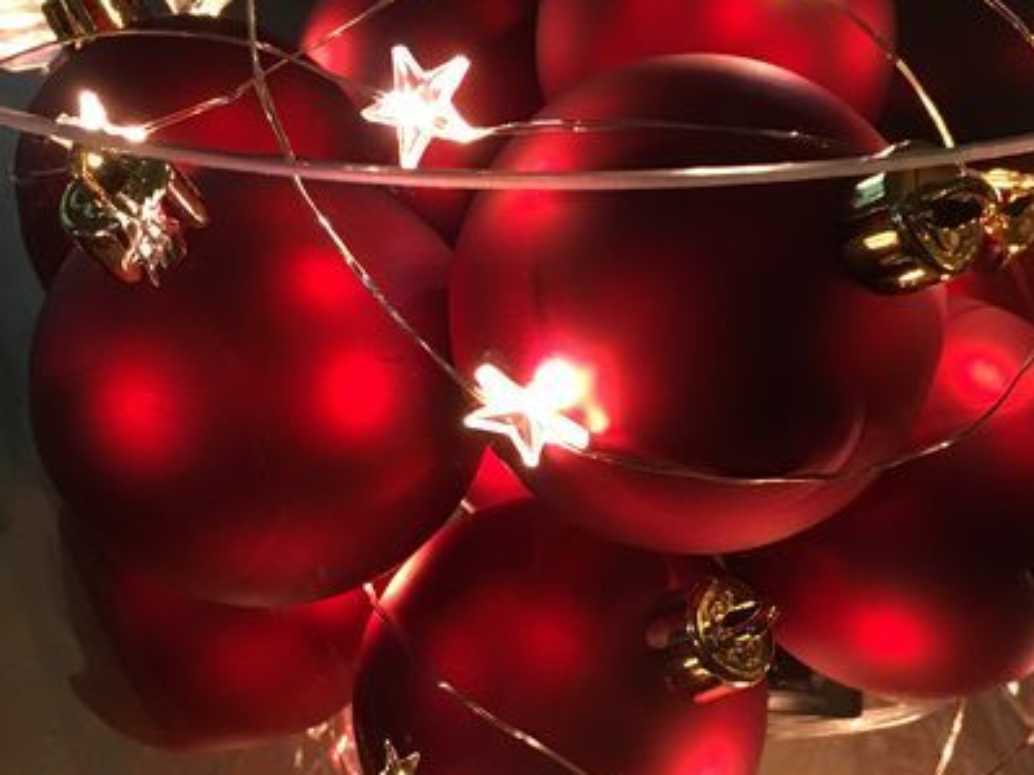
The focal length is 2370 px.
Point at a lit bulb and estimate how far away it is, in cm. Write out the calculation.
Pixel: (532, 408)
Opposite edges: (475, 395), (584, 426)
Apparent span = sqrt((584 - 475)**2 + (426 - 395)**2) = 113 px
Real span ~ 1.5 cm
Distance = focal length * real span / apparent span = 2370 * 1.5 / 113 = 31.5 cm
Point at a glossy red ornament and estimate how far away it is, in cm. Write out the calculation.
Pixel: (695, 307)
Opposite edges: (597, 79), (789, 530)
Apparent span = sqrt((789 - 597)**2 + (530 - 79)**2) = 490 px
Real span ~ 6.4 cm
Distance = focal length * real span / apparent span = 2370 * 6.4 / 490 = 31.0 cm
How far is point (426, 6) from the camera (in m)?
0.413
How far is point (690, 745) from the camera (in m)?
0.361
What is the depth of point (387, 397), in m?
0.330
